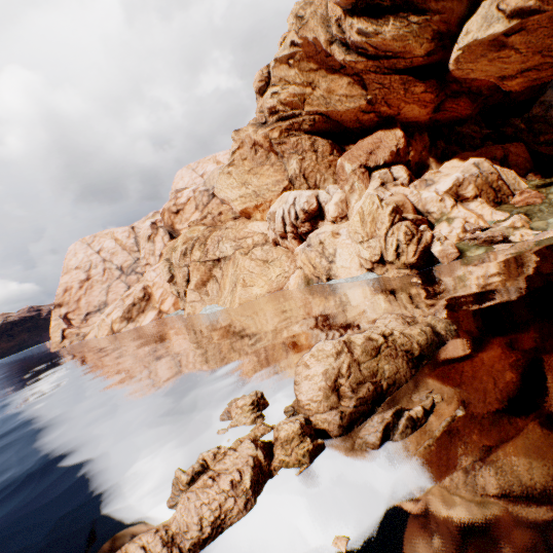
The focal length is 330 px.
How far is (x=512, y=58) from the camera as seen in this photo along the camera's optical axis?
27.6m

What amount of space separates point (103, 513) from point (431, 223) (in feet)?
120

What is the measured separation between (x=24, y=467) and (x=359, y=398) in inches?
760

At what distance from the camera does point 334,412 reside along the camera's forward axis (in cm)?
1181

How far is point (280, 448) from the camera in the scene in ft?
38.1

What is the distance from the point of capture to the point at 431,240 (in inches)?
1173

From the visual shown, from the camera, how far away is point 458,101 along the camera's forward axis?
1525 inches

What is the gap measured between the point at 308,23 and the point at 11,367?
92.0 m

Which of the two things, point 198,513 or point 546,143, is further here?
point 546,143

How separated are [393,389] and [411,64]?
33.6m

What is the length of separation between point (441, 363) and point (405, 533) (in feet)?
25.9

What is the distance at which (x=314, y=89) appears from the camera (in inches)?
1737

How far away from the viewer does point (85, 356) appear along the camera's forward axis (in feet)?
176

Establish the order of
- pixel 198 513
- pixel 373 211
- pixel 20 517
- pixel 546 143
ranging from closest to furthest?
pixel 198 513 → pixel 20 517 → pixel 373 211 → pixel 546 143

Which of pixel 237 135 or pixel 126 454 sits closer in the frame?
pixel 126 454

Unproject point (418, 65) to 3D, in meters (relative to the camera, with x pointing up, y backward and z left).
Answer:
(21.72, -33.12, -14.65)

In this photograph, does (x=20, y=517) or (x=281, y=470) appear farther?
(x=20, y=517)

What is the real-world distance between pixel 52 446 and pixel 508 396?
945 inches

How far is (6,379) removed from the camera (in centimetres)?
5933

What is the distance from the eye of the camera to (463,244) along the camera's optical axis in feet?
103

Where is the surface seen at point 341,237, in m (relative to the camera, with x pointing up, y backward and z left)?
(4.82, -40.56, -8.14)

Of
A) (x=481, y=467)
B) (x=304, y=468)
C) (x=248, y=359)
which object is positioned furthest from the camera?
(x=248, y=359)

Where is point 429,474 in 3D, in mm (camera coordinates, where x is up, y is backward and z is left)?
(-5241, -8765, -4060)
